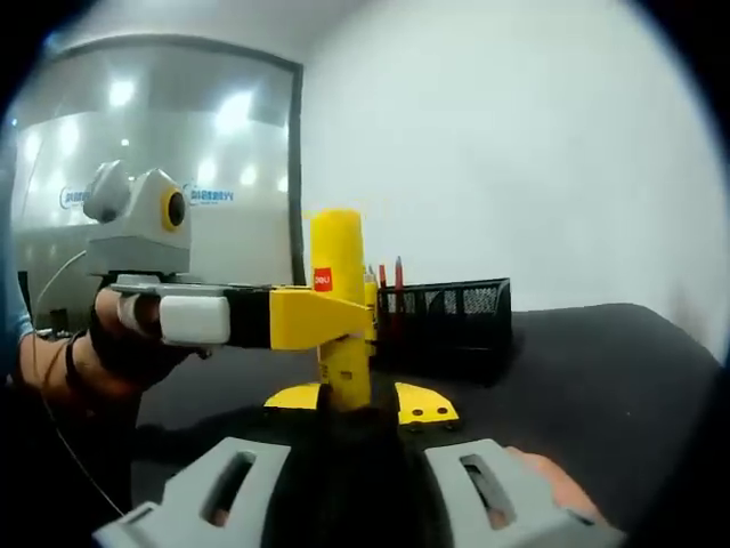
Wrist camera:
In this image, the depth of the holder at pixel (451, 324) is roughly 30 cm.
The glue stick at pixel (338, 251) is at a depth of 12 cm.
Looking through the camera, the surface at (236, 359) is about 36 cm away.
The distance between the lens and the surface at (276, 201) is 107 cm.
